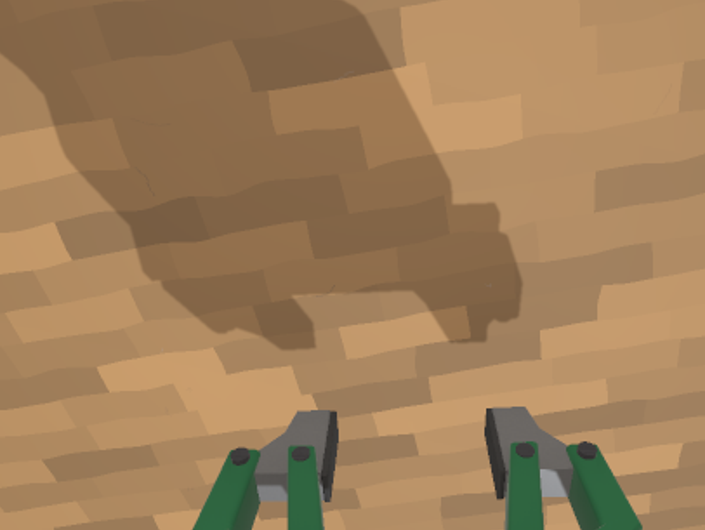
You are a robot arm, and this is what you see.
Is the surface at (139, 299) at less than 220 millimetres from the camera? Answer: Yep.
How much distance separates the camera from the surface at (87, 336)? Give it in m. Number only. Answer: 0.173
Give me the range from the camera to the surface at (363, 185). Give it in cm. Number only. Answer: 14.5
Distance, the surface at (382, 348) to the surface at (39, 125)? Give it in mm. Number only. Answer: 109
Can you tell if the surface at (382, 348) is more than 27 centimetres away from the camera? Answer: Nope.
